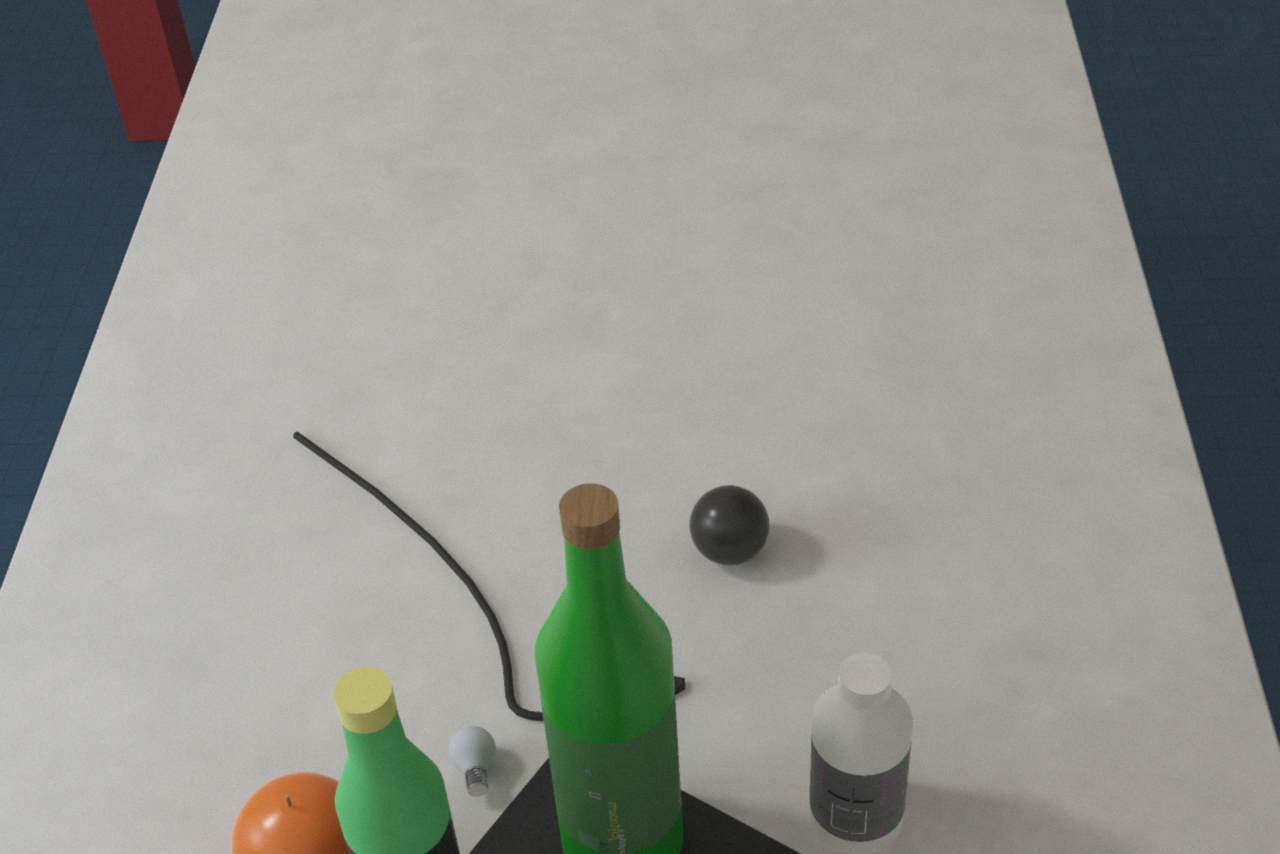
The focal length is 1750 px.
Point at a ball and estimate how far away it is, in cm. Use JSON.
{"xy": [729, 525], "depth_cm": 120.7}
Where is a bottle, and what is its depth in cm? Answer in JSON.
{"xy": [387, 776], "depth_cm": 92.0}
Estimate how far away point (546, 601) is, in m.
1.231
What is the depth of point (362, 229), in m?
1.550
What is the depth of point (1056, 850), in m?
1.069
